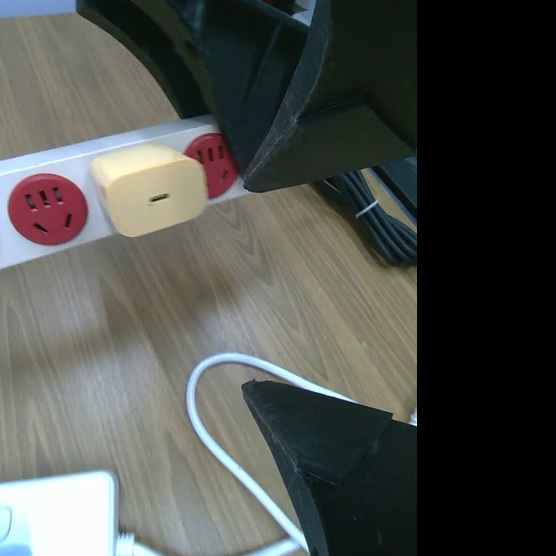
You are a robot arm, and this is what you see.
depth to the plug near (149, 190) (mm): 142
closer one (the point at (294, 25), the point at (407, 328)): point at (294, 25)
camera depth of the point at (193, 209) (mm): 154
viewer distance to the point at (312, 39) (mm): 74
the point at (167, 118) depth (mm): 404
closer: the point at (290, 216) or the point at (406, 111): point at (406, 111)
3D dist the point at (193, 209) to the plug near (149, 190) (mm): 22
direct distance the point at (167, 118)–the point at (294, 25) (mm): 265
